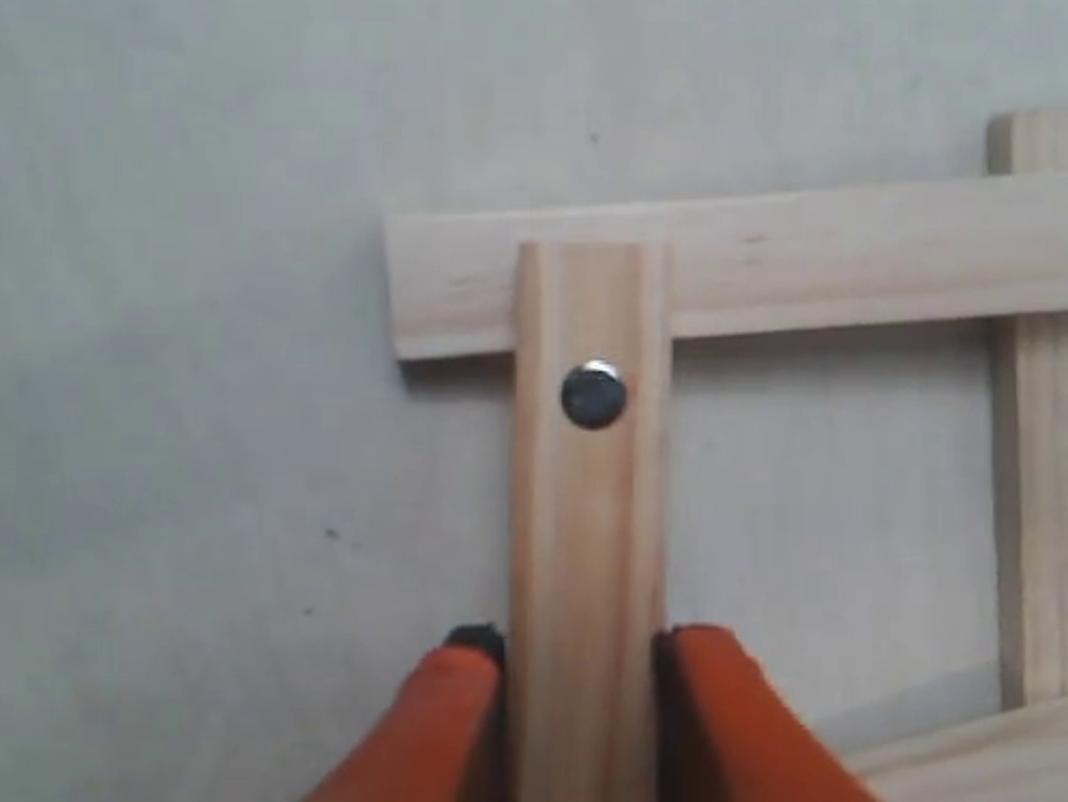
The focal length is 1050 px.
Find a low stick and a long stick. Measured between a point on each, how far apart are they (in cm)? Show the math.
Low stick: pixel (1049, 764), depth ≈ 15.3 cm
Long stick: pixel (835, 254), depth ≈ 12.9 cm
Offset in the image plane ≈ 7.8 cm
Depth offset = 15.3 - 12.9 = 2.4 cm
Distance = sqrt(offset in the image plane^2 + depth offset^2) = sqrt(7.8^2 + 2.4^2) = 8.2 cm
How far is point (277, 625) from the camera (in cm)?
13.8
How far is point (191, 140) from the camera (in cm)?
12.5
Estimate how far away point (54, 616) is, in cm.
13.2
